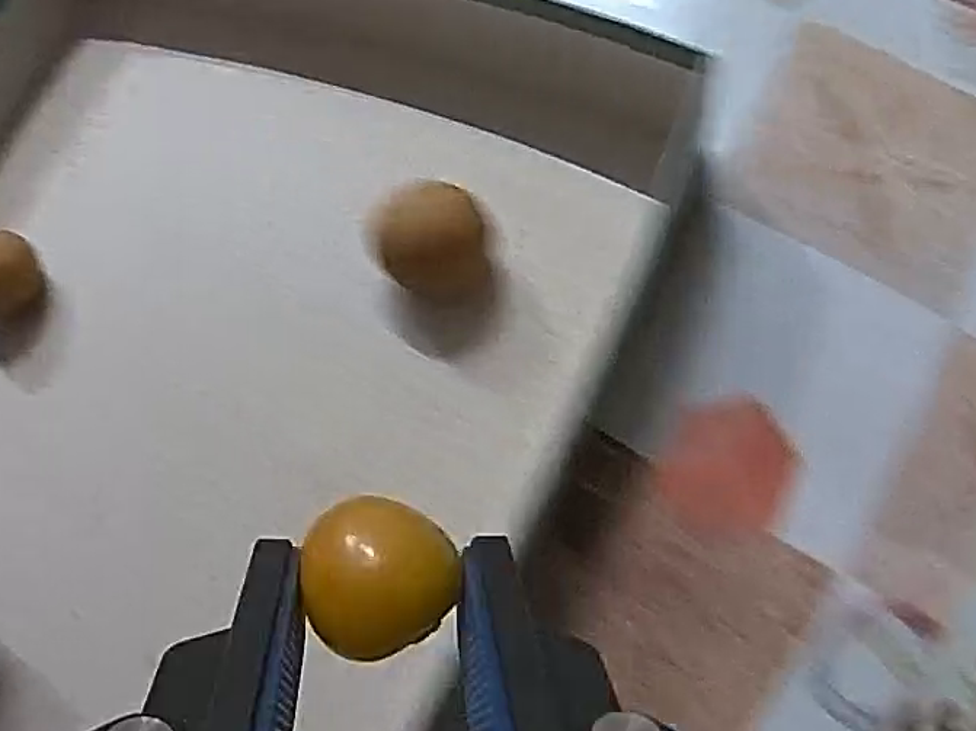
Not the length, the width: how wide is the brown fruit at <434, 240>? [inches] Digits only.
1.0
